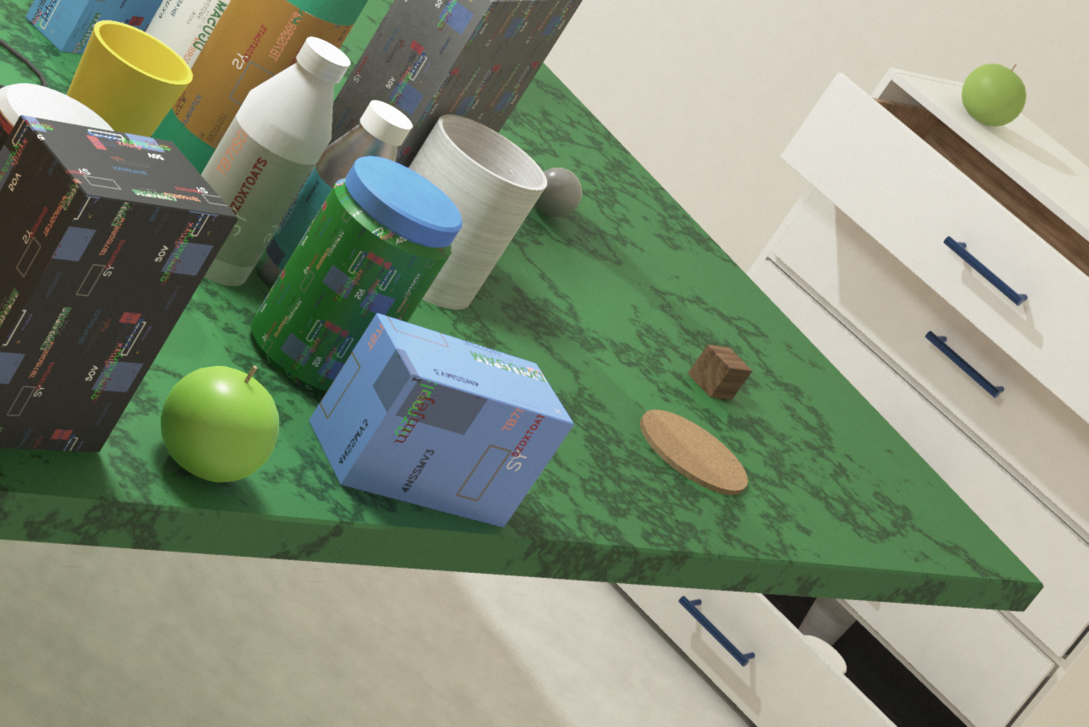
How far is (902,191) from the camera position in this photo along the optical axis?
2862 millimetres

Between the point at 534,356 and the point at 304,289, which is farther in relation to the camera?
the point at 534,356

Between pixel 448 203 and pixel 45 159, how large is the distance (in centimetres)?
35.4

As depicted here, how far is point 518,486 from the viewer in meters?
1.408

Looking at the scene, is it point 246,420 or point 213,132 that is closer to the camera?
point 246,420

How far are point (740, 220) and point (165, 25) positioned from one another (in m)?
2.666

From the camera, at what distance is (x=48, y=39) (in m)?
1.656

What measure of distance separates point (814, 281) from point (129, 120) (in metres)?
1.740

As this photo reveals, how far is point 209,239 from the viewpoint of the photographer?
118.0 centimetres

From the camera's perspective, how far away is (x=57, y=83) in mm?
1604

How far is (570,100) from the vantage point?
2236 mm

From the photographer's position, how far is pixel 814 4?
13.282 ft

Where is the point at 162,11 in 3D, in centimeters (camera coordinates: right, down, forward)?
(-26.0, -23.9, 163.1)

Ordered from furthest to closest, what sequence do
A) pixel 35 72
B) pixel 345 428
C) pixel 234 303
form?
pixel 35 72 > pixel 234 303 > pixel 345 428

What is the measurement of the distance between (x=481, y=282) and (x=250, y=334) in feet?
0.834

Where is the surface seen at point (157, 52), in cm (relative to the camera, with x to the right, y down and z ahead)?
(-24.1, -19.4, 149.4)

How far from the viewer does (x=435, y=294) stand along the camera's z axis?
5.395ft

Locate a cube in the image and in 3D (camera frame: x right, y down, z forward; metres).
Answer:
[720, 372], at (0.131, 0.007, 1.792)

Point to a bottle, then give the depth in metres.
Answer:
(272, 154), 1.447 metres
